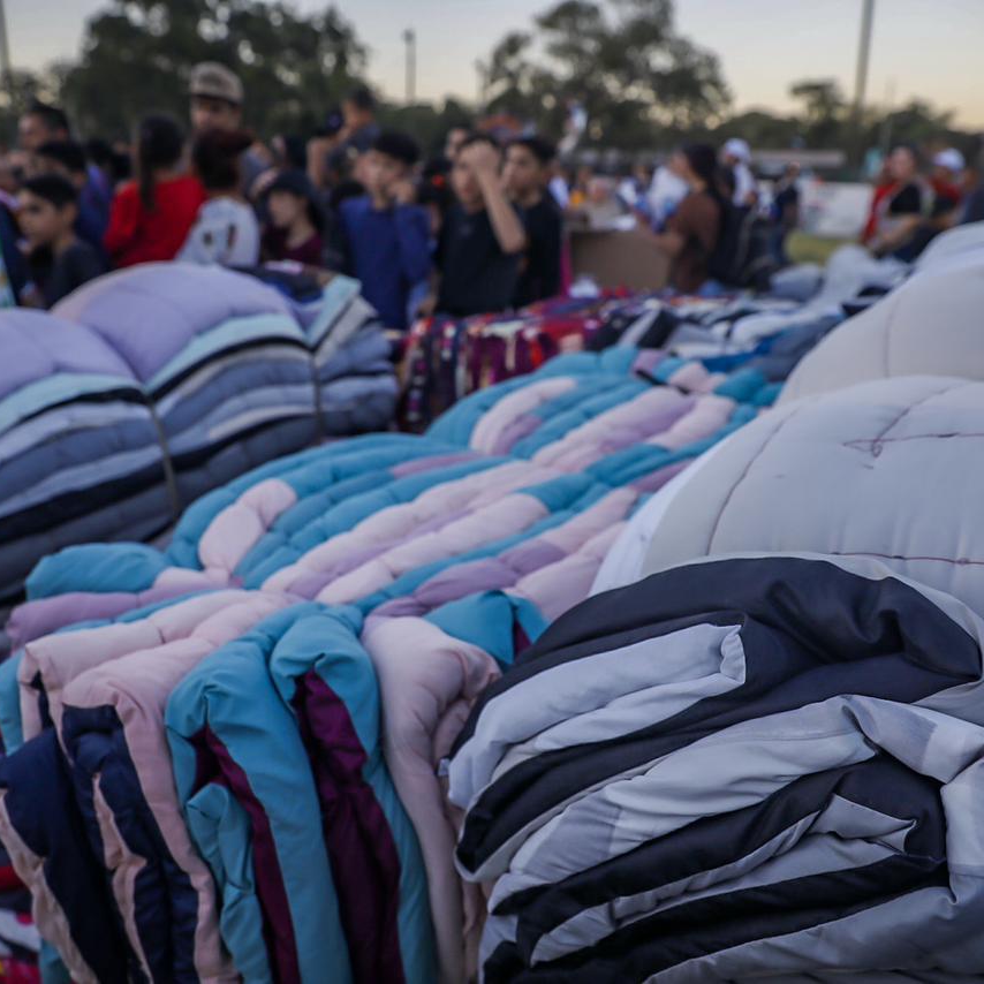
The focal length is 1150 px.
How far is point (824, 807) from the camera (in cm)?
148.6
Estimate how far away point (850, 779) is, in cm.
148.6
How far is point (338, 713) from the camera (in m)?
1.75
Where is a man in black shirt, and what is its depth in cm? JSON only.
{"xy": [479, 236], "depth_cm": 450.1}
